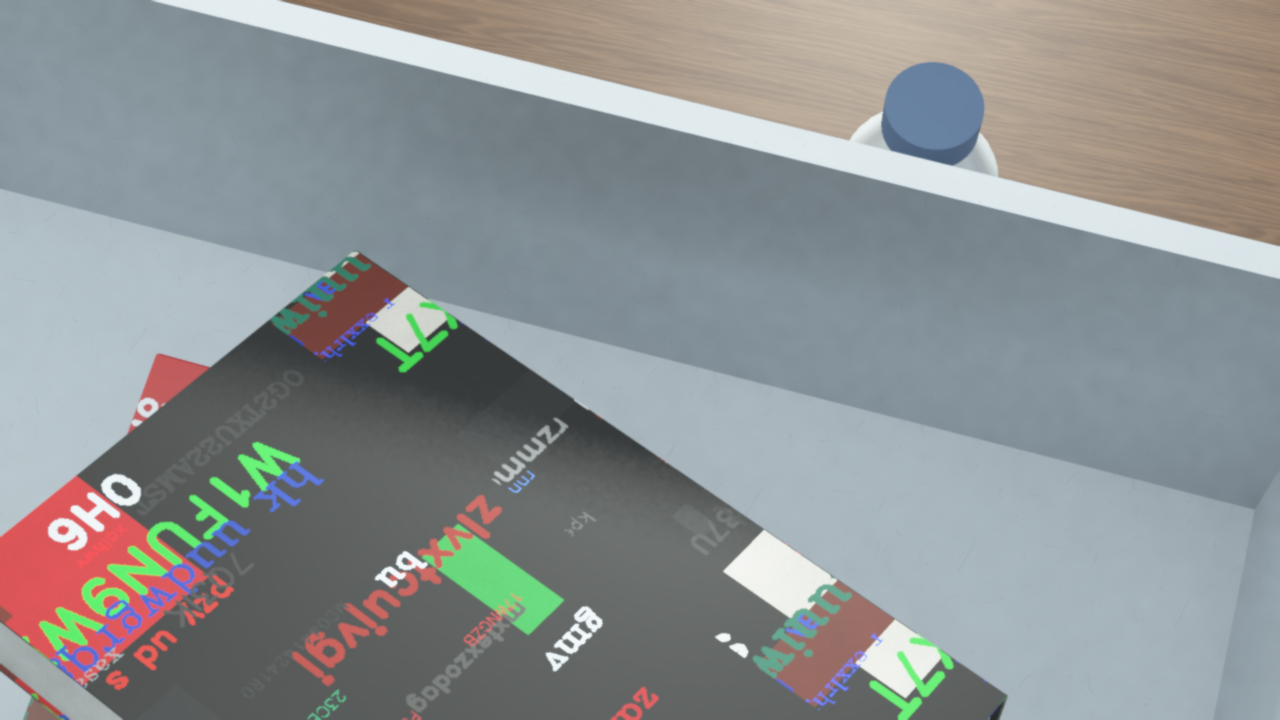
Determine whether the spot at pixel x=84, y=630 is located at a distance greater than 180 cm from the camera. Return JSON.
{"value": false}
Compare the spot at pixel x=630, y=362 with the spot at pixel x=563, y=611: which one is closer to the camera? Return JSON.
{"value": "spot at pixel x=563, y=611"}
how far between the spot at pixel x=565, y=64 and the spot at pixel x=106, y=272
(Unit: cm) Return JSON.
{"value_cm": 105.5}
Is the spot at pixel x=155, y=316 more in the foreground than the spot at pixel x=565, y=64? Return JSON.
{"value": true}
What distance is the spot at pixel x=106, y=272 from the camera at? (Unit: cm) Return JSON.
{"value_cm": 94.5}
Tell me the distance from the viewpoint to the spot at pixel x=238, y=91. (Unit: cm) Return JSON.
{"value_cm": 83.5}
